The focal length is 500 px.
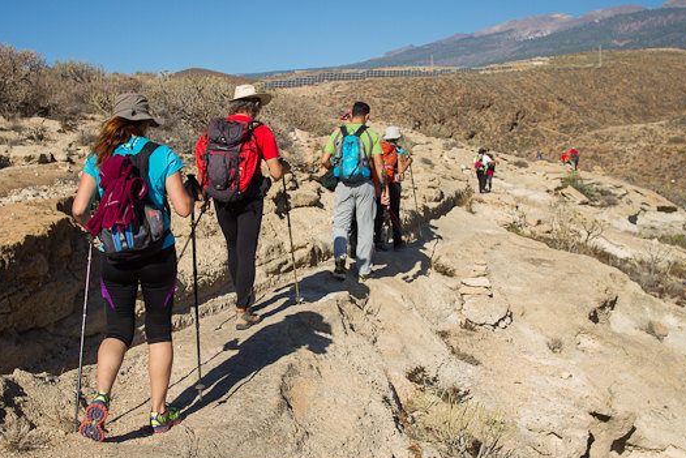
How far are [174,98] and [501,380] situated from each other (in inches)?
302

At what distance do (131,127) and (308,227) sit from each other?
4535mm

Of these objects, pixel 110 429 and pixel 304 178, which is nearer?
pixel 110 429

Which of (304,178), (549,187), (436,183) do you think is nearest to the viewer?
(304,178)

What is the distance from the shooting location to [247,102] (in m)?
4.18

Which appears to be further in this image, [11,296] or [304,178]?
[304,178]

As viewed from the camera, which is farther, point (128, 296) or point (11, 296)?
point (11, 296)

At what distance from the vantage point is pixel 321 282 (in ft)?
19.1

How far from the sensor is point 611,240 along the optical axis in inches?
494

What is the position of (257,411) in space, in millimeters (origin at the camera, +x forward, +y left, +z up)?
(3275, 560, -1195)

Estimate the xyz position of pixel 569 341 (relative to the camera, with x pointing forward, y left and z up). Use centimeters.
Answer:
(634, -287, -142)

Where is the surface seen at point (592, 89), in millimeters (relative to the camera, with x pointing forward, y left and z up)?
(59837, -30113, 16844)

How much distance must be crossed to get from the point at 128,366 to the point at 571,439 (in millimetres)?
4043

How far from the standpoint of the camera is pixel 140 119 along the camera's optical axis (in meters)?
2.77

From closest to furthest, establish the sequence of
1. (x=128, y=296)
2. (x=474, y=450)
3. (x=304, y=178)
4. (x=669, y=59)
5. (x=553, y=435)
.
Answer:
(x=128, y=296) → (x=474, y=450) → (x=553, y=435) → (x=304, y=178) → (x=669, y=59)

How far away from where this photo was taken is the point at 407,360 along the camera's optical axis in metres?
5.03

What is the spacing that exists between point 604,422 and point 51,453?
496cm

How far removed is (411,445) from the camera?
3698mm

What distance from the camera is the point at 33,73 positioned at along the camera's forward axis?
866cm

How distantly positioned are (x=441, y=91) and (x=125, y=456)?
165 ft

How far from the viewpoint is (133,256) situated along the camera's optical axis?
2.68m

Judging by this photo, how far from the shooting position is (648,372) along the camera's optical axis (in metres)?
5.92

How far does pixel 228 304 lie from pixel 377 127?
1711 centimetres
